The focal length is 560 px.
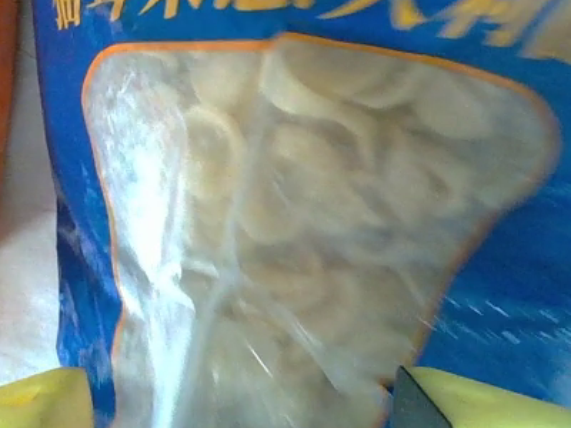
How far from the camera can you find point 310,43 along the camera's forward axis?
96 millimetres

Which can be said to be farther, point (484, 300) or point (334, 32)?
point (484, 300)

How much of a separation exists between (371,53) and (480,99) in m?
0.02

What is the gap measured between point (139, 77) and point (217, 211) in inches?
1.25

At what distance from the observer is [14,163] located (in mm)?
188

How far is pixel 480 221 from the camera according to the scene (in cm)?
11.7

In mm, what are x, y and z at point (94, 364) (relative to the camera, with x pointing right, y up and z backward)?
(-51, -41, -149)

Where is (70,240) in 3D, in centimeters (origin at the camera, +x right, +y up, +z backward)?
(-5.8, -0.7, -14.8)

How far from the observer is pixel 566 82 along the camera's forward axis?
9.9 cm

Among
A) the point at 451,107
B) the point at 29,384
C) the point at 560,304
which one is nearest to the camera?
the point at 29,384

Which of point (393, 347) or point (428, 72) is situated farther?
point (393, 347)

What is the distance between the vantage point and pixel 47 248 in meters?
0.19

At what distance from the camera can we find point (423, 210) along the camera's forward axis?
0.12m

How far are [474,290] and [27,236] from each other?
15.0cm

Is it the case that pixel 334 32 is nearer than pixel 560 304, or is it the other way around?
pixel 334 32

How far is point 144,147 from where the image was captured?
4.63 inches

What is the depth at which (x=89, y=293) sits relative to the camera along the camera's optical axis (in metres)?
0.14

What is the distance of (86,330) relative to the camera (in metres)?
0.15

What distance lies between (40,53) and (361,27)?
0.08 metres

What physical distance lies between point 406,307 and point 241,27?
0.07 metres

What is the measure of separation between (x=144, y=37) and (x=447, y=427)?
0.08 m

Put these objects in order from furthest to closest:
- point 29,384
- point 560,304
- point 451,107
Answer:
point 560,304 > point 451,107 > point 29,384

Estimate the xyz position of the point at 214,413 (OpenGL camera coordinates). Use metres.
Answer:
(-0.017, -0.048, -0.136)
